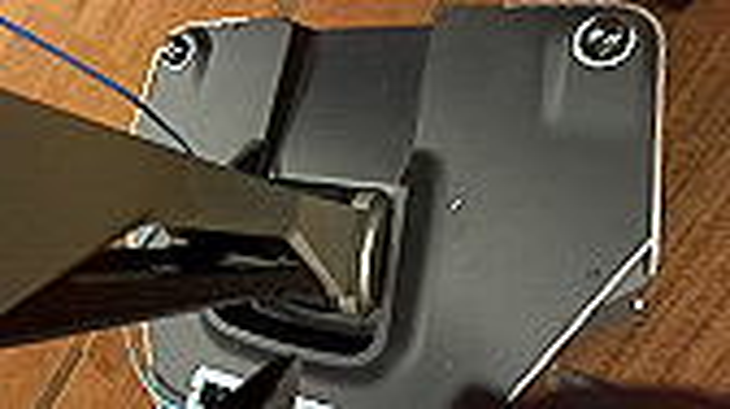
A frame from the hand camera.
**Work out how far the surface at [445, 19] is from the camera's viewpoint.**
43.8 cm

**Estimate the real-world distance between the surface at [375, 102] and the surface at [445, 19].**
11.9 cm

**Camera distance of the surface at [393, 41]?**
49.1 cm

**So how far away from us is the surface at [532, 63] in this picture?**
40.6 cm

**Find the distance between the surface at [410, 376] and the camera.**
37.3 cm

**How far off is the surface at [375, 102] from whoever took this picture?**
47.2 cm

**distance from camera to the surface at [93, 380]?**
95.7 cm

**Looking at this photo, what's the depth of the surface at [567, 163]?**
37.8 cm

